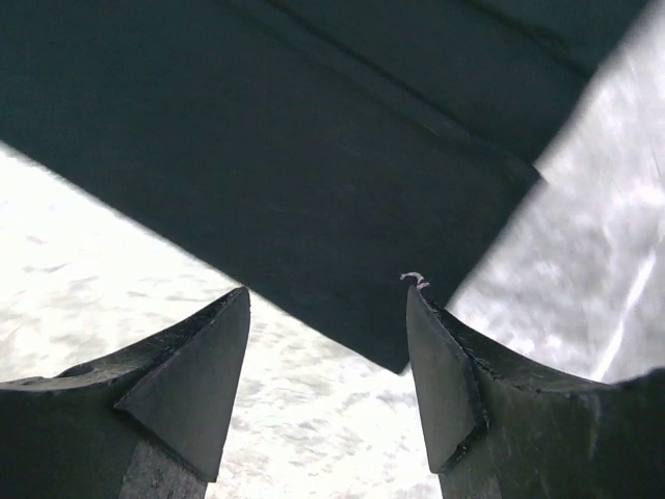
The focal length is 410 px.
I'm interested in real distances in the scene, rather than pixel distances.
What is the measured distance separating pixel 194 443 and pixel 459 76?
187mm

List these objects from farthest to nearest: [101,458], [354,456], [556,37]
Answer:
[354,456], [556,37], [101,458]

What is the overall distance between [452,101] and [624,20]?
0.083 m

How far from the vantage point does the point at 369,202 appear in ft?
0.704

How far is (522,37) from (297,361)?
0.208 meters

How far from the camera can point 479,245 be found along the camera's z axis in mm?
215

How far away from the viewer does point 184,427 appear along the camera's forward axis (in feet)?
0.288

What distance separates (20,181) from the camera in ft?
0.757

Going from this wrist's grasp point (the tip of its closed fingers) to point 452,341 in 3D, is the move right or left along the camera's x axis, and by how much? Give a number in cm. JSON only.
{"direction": "right", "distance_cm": 3.1}

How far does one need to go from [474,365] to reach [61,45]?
0.247m

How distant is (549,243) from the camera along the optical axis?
0.712 feet

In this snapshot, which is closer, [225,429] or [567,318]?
[225,429]

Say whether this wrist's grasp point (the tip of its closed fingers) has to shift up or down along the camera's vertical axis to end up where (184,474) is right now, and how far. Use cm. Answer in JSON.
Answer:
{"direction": "down", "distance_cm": 3.1}

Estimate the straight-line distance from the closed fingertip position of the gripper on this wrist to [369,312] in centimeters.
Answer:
8.6

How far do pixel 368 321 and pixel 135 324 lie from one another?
5.62 inches

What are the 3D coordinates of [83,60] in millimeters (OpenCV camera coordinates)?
(-133, -96, 208)

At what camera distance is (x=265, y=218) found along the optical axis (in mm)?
222

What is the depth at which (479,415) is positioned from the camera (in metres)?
0.068

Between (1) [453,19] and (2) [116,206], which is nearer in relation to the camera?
(1) [453,19]

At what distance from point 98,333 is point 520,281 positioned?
25.4cm

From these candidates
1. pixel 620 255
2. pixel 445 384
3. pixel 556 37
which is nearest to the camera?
pixel 445 384

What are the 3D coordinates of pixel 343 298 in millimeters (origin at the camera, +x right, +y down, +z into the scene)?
(1, 29, 230)

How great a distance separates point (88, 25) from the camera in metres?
0.204

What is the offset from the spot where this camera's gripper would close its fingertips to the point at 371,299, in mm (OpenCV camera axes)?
(22, 11, 79)

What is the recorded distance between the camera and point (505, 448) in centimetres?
5.8

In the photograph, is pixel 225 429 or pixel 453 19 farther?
pixel 453 19

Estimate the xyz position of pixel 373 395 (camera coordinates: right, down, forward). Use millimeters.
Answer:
(20, 90, 249)
